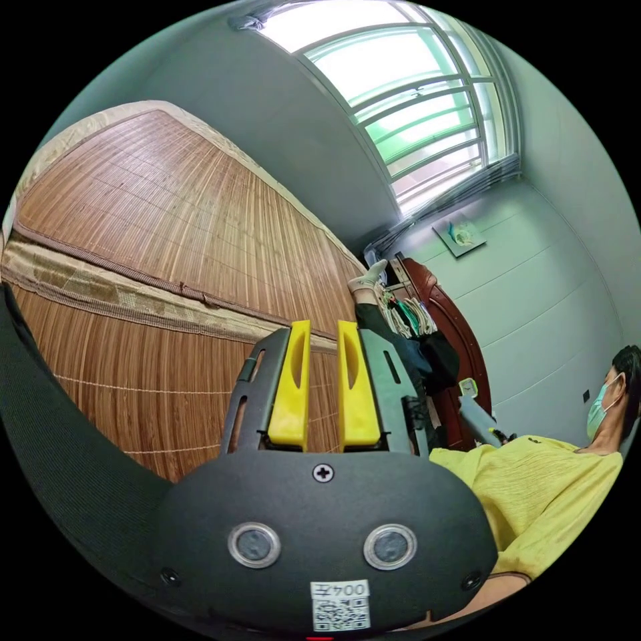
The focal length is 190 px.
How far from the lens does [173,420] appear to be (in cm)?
14.4

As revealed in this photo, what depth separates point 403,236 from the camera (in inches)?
76.39

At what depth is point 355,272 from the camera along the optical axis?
1150 mm

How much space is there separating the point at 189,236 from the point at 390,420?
0.360 m

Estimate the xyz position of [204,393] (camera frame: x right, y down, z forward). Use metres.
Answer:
(-0.136, 0.078, 0.186)

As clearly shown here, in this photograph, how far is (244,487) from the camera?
4.0 centimetres

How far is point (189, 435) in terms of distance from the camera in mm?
150

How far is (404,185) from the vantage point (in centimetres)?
161.8

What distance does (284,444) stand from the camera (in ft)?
0.200

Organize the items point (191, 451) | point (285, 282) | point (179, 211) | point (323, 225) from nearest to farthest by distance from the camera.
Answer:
point (191, 451)
point (179, 211)
point (285, 282)
point (323, 225)

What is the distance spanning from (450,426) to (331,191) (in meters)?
2.195

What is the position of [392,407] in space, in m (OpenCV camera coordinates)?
(0.029, 0.033, 0.070)

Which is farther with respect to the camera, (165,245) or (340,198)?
(340,198)

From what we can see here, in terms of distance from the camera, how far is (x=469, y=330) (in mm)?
1438

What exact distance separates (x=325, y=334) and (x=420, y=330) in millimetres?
1009

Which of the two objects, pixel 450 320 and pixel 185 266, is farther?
pixel 450 320

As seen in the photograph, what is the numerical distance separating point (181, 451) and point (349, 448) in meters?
0.191

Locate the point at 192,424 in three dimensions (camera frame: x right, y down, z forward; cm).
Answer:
(-14.1, 10.7, 15.9)

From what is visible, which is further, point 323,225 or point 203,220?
point 323,225

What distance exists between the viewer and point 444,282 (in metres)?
1.695

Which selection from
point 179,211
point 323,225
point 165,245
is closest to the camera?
point 165,245

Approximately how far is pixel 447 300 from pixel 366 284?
123.7cm

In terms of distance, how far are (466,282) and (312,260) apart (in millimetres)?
1761
